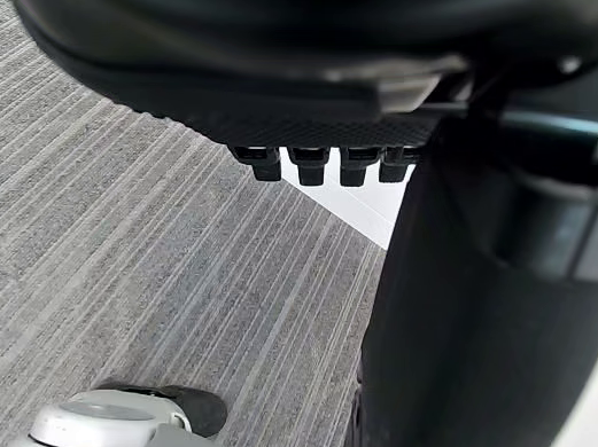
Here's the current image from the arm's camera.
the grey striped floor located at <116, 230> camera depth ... 23.7 inches
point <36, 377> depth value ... 19.5 inches
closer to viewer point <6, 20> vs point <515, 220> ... point <515, 220>
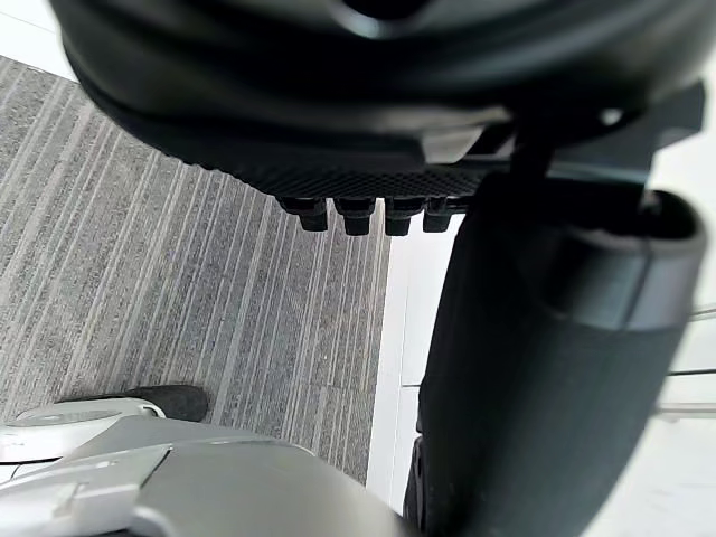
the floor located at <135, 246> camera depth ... 21.4 inches
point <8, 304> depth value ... 18.0 inches
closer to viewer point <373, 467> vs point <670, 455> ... point <670, 455>
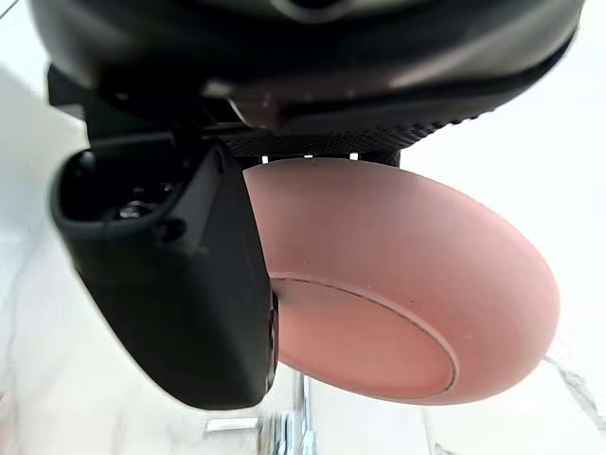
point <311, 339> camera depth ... 5.8 inches
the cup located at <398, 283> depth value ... 3.3 inches
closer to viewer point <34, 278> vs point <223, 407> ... point <223, 407>
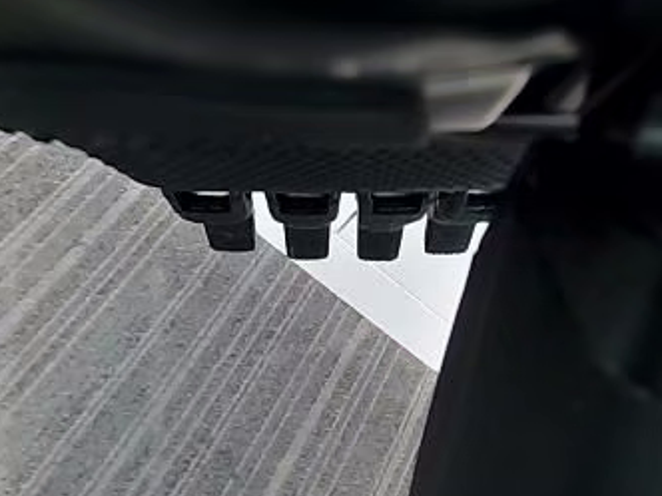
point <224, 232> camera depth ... 5.8 inches
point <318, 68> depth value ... 2.2 inches
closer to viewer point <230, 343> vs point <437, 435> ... point <437, 435>
